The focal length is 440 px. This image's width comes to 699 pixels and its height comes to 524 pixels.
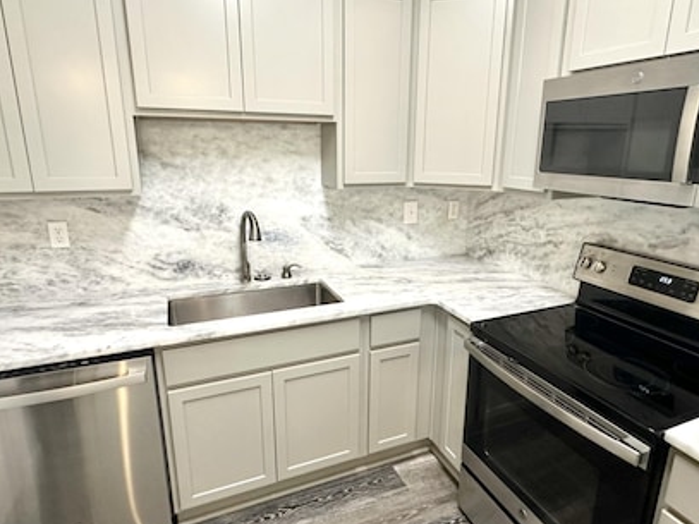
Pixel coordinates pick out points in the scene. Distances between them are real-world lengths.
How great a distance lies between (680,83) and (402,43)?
1259 mm

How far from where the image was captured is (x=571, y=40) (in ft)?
5.42

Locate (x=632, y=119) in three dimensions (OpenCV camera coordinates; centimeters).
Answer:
(91, -46, 136)

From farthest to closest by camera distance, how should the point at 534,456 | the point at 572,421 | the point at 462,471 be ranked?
1. the point at 462,471
2. the point at 534,456
3. the point at 572,421

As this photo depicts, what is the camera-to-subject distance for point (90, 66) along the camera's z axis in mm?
1684

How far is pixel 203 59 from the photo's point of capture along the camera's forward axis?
181cm

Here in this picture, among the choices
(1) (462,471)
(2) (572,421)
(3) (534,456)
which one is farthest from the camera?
(1) (462,471)

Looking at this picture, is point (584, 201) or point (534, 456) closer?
point (534, 456)

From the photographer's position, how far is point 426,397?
7.33 feet

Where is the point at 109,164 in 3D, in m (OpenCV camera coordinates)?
(-0.95, -0.39, 1.78)

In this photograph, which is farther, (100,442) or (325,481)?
(325,481)

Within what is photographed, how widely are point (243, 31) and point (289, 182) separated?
750 millimetres

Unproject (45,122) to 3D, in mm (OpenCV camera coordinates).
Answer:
(-1120, -515, 1676)

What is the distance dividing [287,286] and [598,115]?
158cm

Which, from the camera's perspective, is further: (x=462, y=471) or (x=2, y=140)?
(x=462, y=471)

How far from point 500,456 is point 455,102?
1.61m

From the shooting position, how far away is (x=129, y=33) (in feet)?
5.60

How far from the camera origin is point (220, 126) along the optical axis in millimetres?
2172

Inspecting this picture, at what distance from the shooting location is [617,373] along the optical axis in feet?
4.48

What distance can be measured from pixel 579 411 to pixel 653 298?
0.68 metres

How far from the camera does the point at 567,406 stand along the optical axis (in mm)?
1316

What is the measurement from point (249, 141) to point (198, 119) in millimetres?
268

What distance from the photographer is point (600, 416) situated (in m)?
1.22
